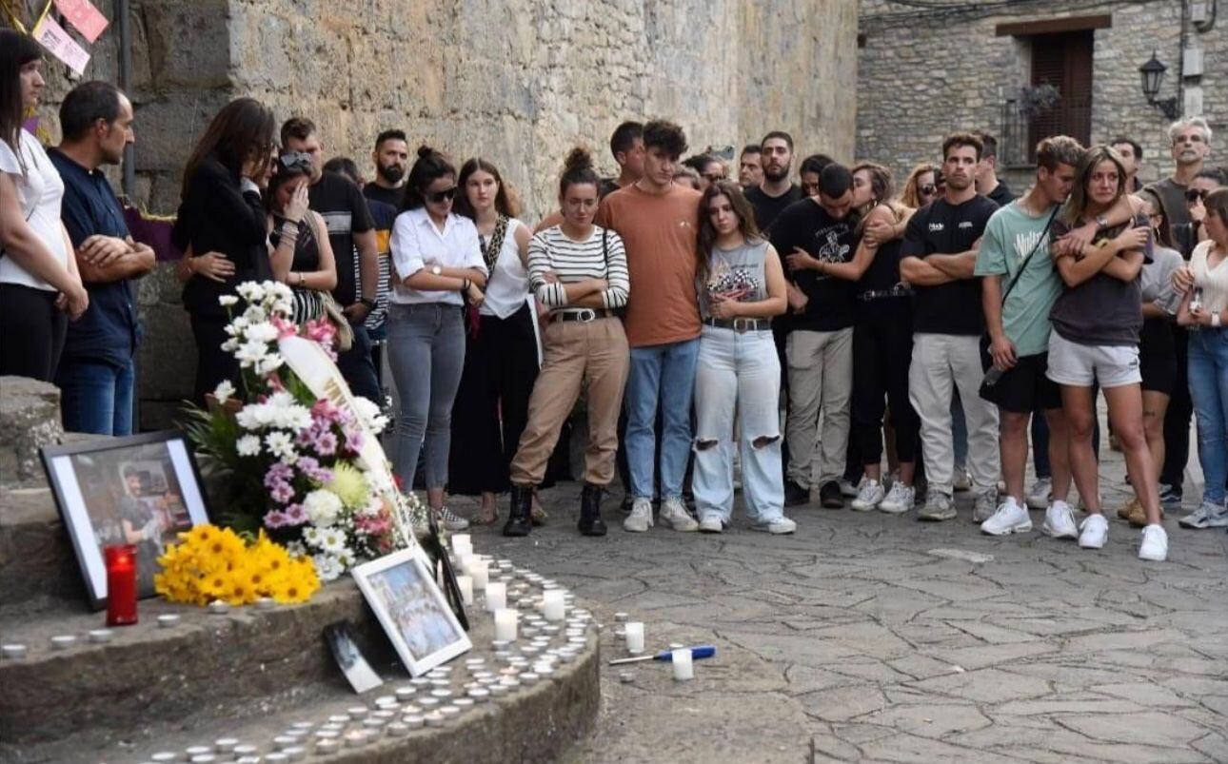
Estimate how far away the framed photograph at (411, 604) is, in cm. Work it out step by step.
Edge pixels: (384, 556), (442, 664)
Real span ≈ 30.0 cm
Span in pixels = sqrt((442 - 384)^2 + (664 - 556)^2) = 123 px
Focal length ≈ 1780 px
Distance from the camera = focal length * real span / span in pixels = 1780 * 30.0 / 123 = 434.1 cm
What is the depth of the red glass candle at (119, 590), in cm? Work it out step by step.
Edge pixels: (120, 544), (122, 626)
Real span ≈ 17.7 cm
Span in pixels = sqrt((122 - 120)^2 + (626 - 544)^2) = 82 px
Distance from the camera = focal length * real span / span in pixels = 1780 * 17.7 / 82 = 384.2 cm
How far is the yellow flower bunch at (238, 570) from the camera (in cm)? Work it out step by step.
Edge pixels: (155, 575), (319, 576)
Real span ≈ 37.6 cm
Span in pixels = sqrt((319 - 155)^2 + (576 - 575)^2) = 164 px
Distance from the camera = focal length * real span / span in pixels = 1780 * 37.6 / 164 = 408.1 cm
